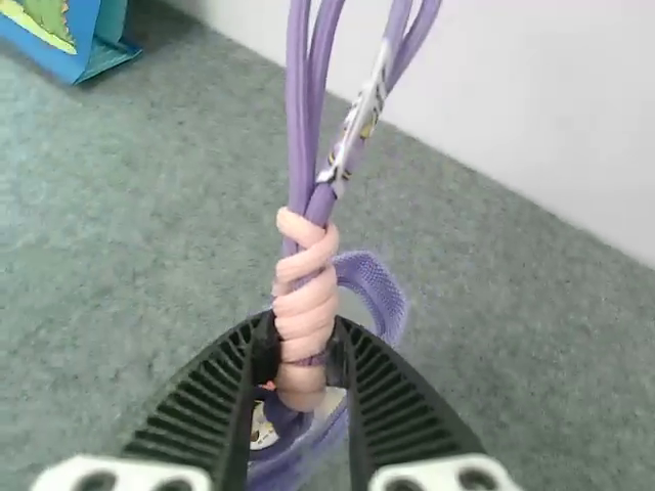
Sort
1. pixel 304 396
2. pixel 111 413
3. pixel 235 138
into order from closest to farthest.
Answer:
pixel 304 396, pixel 111 413, pixel 235 138

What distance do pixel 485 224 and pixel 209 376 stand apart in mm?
362

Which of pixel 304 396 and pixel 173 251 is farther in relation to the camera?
pixel 173 251

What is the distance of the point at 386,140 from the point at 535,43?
157mm

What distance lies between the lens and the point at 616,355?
1.213 ft

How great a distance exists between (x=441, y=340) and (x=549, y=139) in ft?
0.62

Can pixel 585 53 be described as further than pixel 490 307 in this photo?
No

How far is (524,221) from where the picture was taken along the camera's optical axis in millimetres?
424

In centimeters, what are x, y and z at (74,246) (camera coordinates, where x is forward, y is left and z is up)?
(36.4, 20.7, 0.0)

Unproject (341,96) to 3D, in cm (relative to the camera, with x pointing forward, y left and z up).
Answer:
(47.7, -0.4, 15.5)

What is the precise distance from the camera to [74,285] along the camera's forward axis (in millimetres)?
349

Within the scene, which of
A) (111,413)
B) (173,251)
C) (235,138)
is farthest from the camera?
(235,138)

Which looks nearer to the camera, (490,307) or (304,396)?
(304,396)

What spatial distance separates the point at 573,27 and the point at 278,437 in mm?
330

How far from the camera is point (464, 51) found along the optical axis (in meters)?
0.37

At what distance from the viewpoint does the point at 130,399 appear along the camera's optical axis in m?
0.32

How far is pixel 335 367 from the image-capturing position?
0.12 m

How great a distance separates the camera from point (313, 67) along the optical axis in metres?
0.11

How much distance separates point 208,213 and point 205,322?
0.10 m

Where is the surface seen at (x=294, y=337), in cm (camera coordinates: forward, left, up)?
(11.5, 1.1, -2.3)

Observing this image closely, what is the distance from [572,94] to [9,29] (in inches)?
20.15

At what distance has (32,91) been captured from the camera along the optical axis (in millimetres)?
436

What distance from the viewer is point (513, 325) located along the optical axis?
37.3cm
